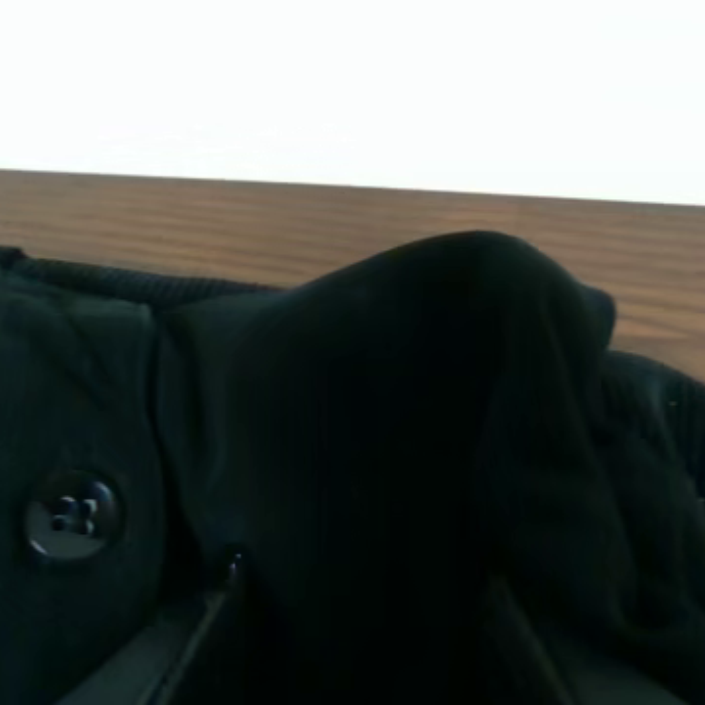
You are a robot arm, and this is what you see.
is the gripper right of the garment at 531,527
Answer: No
